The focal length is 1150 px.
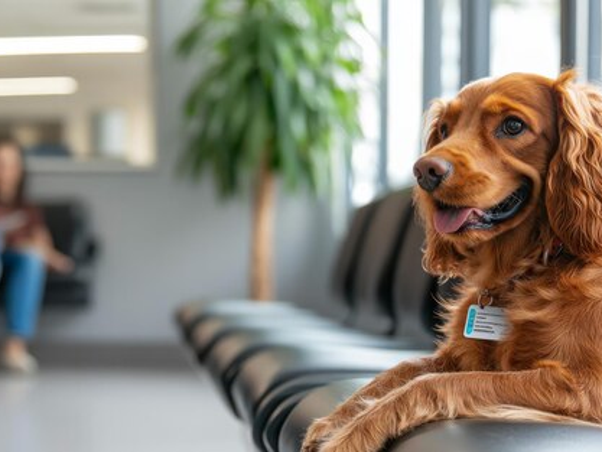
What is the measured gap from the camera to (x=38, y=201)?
7.07 m

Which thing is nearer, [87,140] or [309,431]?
[309,431]

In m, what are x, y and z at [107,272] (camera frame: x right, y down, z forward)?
(-1.21, 0.29, 7.15)

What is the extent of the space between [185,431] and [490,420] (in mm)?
2988

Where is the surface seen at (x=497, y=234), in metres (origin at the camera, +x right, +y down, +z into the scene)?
(0.27, 0.01, 1.58)

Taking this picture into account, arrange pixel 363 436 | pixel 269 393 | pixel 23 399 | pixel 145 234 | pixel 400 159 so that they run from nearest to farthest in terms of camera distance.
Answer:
pixel 363 436, pixel 269 393, pixel 23 399, pixel 400 159, pixel 145 234

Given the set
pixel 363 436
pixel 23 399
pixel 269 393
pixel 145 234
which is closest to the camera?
pixel 363 436

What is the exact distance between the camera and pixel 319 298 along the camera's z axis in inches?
284

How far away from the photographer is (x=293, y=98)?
252 inches

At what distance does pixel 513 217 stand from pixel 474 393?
0.29m

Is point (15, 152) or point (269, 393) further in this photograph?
point (15, 152)

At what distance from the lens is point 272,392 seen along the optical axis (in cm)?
223

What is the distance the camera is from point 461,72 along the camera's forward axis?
14.5 ft

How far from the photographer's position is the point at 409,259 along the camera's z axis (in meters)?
3.31

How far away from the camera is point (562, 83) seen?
1.61 metres

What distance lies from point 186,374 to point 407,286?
3.13 m

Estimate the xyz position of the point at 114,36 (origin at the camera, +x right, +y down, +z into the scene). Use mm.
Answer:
(-1157, -1176, 7088)

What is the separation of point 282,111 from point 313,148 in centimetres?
30

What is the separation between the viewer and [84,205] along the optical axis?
7.10 metres

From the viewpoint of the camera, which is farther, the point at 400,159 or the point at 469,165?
the point at 400,159

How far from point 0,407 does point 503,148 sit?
11.8 feet

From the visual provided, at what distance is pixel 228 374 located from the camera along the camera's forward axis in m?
2.85

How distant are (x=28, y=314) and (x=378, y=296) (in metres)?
3.17
